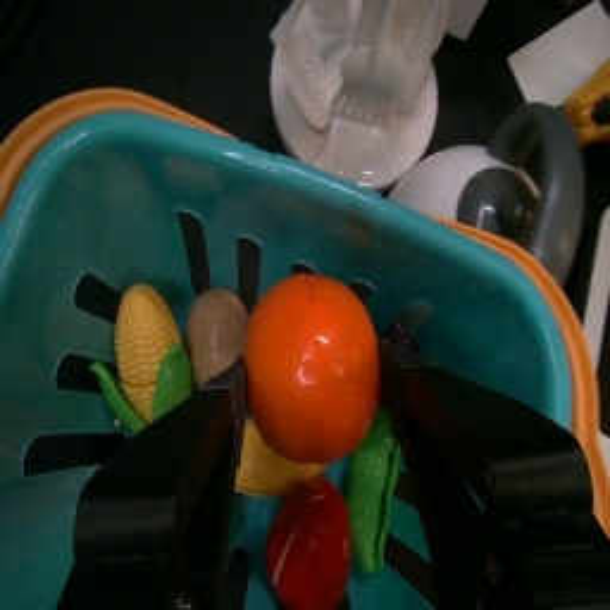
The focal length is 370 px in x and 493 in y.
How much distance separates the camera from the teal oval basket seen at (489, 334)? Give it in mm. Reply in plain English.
The distance from the camera to the teal oval basket seen at (489, 334) comes out to 175 mm.
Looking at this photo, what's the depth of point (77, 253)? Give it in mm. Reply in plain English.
Point (77, 253) sits 169 mm from the camera.
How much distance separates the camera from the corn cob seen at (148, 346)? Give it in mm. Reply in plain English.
Along the camera's viewing axis, the corn cob seen at (148, 346) is 198 mm out.
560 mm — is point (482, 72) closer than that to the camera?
Yes
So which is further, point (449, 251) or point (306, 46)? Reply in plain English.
Between point (449, 251) and point (306, 46), the object deeper in the scene is point (306, 46).
